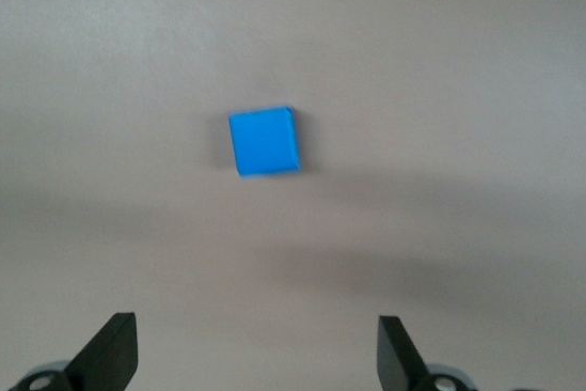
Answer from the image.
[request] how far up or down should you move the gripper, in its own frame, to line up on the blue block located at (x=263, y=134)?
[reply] 73 mm up
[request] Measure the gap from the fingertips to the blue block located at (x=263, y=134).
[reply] Approximately 183 mm
